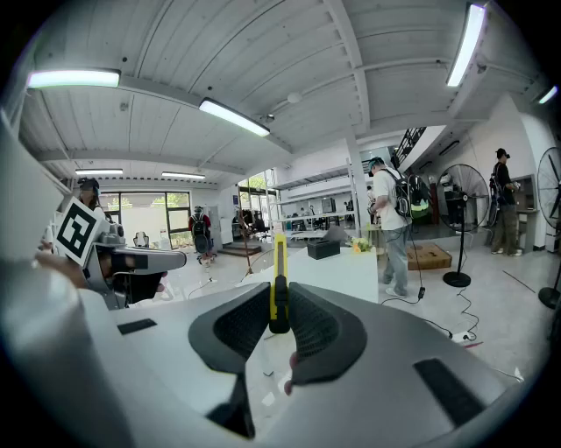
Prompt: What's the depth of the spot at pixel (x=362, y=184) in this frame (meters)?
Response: 2.396 meters.

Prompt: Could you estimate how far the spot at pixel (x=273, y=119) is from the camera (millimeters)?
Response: 1654 millimeters.

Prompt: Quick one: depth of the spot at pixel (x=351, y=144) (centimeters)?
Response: 243.6 centimeters.

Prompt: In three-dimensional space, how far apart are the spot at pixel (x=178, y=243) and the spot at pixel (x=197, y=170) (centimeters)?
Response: 294.6 centimeters.

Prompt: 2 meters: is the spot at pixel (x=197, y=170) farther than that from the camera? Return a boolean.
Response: True

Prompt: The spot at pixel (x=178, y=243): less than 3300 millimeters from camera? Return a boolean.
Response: False

